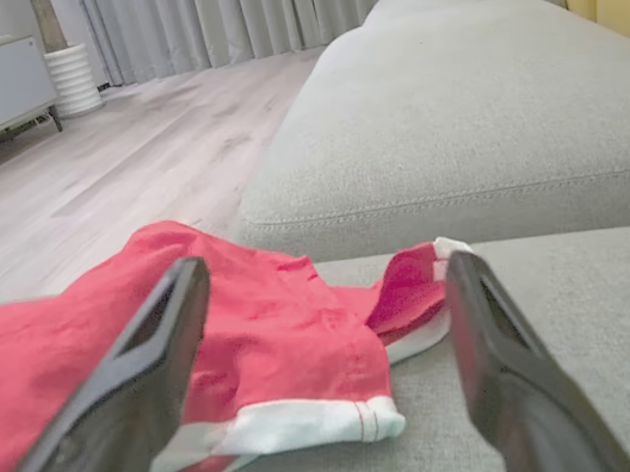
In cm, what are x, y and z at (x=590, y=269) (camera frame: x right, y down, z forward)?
(14.9, 1.8, 31.6)

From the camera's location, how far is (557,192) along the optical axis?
51.5 cm

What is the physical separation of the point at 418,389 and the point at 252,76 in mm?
3064

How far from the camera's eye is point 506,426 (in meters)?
0.08

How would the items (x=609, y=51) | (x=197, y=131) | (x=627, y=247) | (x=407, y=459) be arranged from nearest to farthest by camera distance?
(x=407, y=459)
(x=627, y=247)
(x=609, y=51)
(x=197, y=131)

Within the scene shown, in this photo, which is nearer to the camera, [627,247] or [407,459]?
[407,459]

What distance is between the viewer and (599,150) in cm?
52.3

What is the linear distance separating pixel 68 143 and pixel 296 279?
264.7 cm

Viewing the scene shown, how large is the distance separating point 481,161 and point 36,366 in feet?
1.45

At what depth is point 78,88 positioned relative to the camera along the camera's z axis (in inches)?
125.85

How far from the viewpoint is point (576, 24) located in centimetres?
94.3

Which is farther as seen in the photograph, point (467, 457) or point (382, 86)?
point (382, 86)

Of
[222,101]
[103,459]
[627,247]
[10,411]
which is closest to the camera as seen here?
[103,459]

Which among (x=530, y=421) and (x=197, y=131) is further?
(x=197, y=131)

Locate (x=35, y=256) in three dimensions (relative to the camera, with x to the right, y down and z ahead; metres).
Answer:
(-0.734, 0.054, 1.543)

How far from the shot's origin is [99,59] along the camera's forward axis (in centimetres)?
390.5

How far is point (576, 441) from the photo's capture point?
2.68 inches

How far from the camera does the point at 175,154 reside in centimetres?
211.7

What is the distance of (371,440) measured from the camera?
22.1 cm

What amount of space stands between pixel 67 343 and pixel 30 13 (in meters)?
3.58

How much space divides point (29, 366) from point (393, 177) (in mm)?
412

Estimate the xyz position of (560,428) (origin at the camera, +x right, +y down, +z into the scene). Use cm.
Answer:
(2.9, 2.3, 7.0)

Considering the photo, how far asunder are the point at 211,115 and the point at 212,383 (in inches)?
96.39
